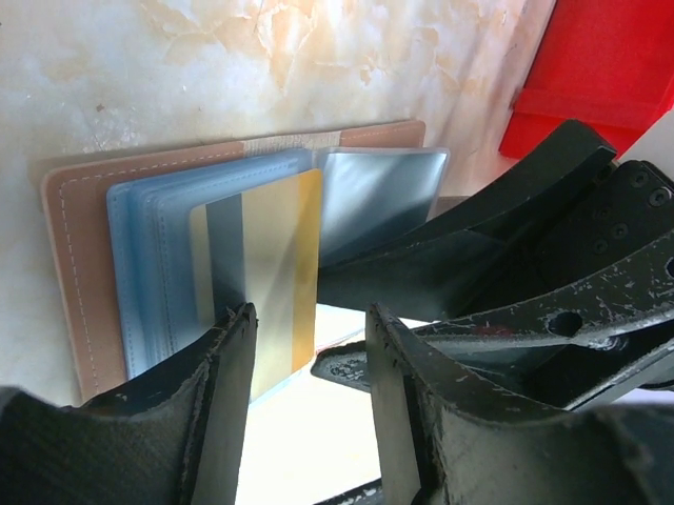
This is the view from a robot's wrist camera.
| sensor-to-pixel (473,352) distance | 15.4 cm |
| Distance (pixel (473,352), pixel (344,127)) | 9.4 cm |
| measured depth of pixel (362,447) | 29.4 cm |
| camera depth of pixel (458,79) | 22.6 cm |
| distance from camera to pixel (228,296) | 14.1 cm |
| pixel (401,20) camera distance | 17.9 cm |
